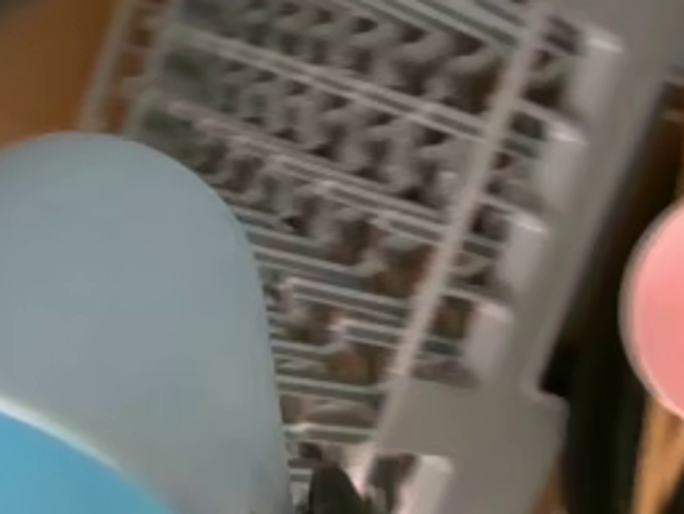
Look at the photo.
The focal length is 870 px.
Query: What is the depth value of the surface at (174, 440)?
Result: The surface at (174, 440) sits about 6.6 centimetres away.
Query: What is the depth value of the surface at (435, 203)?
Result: The surface at (435, 203) sits about 48.7 centimetres away.
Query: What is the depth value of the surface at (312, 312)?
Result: The surface at (312, 312) sits about 54.9 centimetres away.
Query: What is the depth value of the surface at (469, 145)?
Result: The surface at (469, 145) sits about 47.0 centimetres away.
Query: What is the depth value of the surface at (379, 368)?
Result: The surface at (379, 368) sits about 49.1 centimetres away.
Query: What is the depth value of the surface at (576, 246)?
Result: The surface at (576, 246) sits about 37.3 centimetres away.
